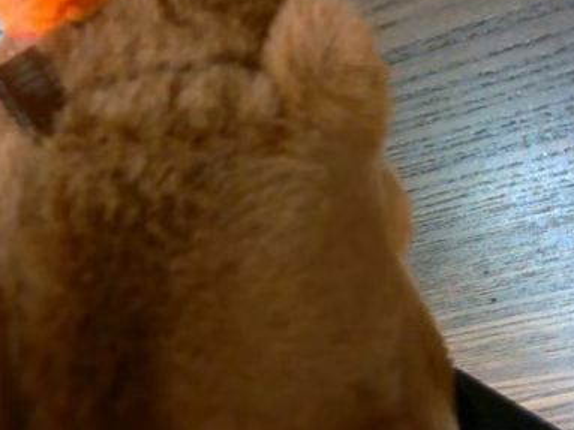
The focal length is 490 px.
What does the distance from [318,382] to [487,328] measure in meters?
0.101

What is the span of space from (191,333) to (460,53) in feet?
0.279

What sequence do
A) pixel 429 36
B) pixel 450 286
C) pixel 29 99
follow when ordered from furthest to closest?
pixel 450 286 → pixel 429 36 → pixel 29 99

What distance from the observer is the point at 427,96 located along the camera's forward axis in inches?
4.44

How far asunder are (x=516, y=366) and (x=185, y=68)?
14.0 centimetres

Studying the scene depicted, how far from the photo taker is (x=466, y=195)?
0.125 metres

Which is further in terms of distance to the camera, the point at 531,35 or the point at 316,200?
the point at 531,35

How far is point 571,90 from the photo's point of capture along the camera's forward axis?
0.376 feet

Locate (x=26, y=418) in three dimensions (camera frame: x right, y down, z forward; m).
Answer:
(-0.031, 0.025, 0.055)

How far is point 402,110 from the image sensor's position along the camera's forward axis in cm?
11.4

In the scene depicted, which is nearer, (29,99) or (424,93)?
(29,99)

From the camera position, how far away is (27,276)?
5.5cm

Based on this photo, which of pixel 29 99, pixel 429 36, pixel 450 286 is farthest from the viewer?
pixel 450 286

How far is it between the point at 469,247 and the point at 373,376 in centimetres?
7.8

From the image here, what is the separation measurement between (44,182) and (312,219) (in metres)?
0.033

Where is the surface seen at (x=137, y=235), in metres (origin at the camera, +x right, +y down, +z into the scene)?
(-0.018, 0.003, 0.057)

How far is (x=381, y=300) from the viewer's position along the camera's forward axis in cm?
6.7

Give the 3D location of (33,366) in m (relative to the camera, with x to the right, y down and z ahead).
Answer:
(-0.031, 0.018, 0.055)

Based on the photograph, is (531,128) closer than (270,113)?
No

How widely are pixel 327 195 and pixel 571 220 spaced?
0.307 feet

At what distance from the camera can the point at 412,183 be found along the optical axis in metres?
0.123

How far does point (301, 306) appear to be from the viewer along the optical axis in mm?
62

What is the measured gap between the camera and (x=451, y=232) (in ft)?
0.428
